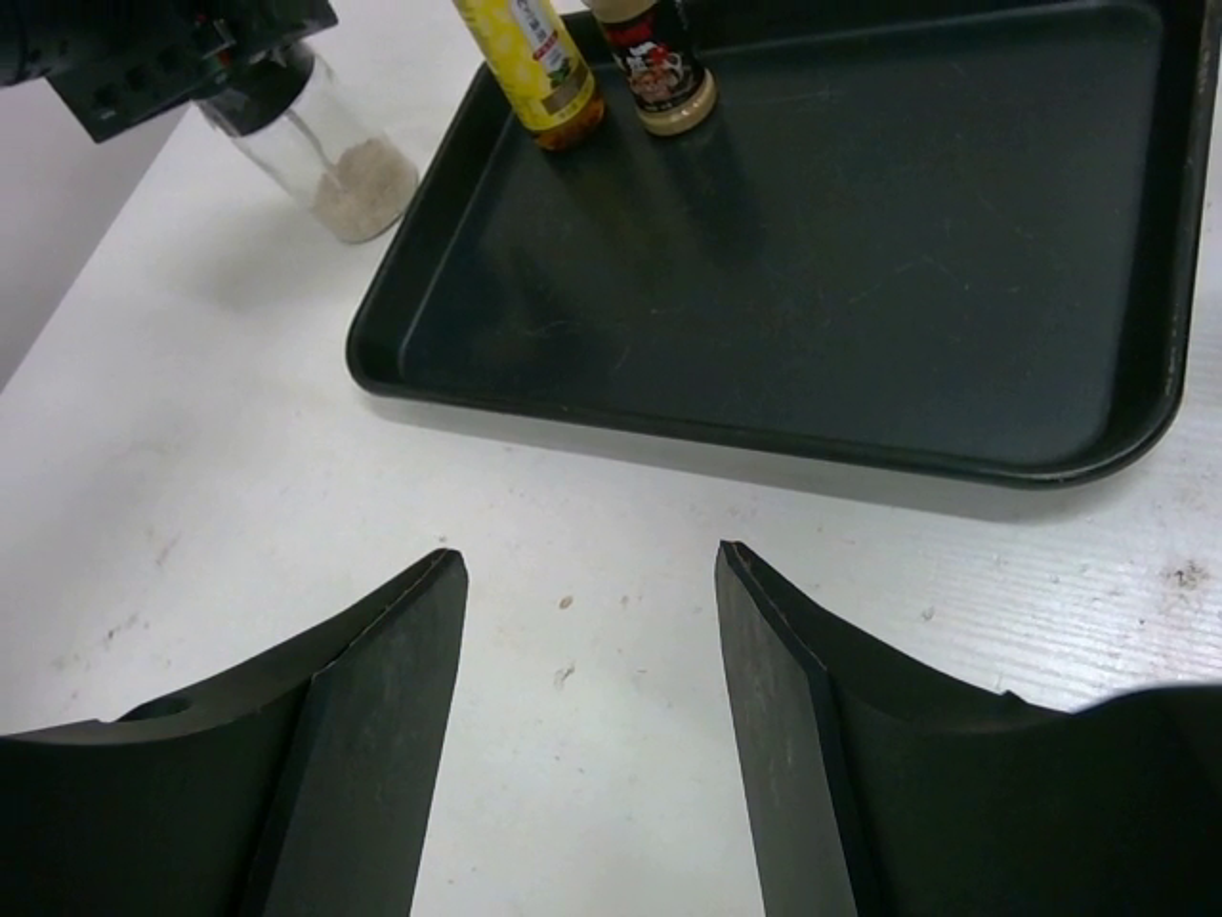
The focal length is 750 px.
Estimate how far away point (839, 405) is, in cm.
27.5
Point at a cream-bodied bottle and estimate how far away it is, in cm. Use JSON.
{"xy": [673, 86], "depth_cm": 34.7}
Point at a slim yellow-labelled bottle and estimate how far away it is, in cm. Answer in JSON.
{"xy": [545, 77], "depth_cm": 36.2}
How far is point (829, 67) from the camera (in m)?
0.347
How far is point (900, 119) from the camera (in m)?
0.318
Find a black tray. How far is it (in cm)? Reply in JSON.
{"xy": [913, 256], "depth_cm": 28.8}
